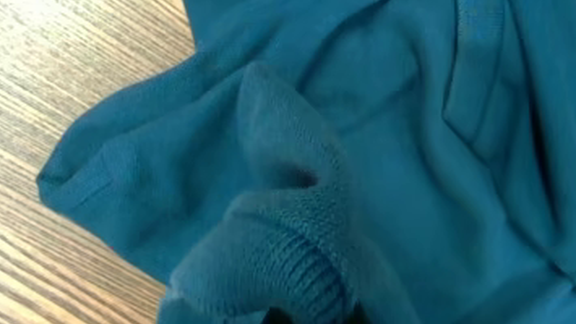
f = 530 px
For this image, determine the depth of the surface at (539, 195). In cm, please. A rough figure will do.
24 centimeters

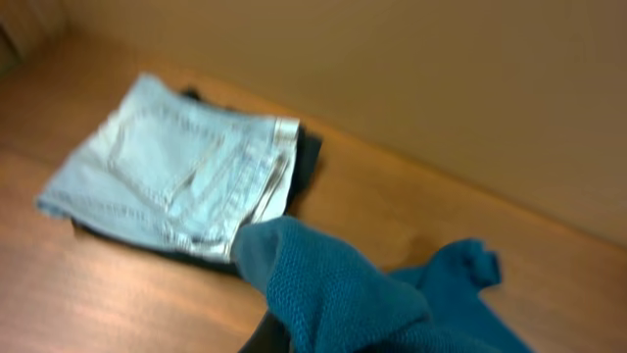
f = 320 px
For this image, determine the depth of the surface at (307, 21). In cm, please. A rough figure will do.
45 centimeters

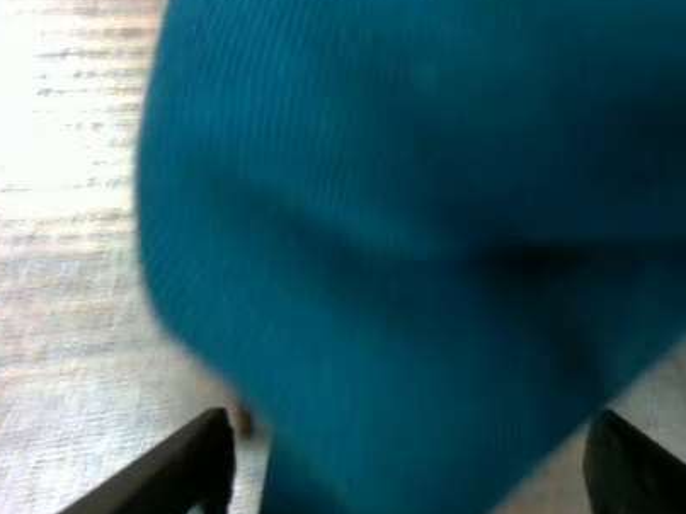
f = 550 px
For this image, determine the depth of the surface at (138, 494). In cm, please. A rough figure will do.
7 centimeters

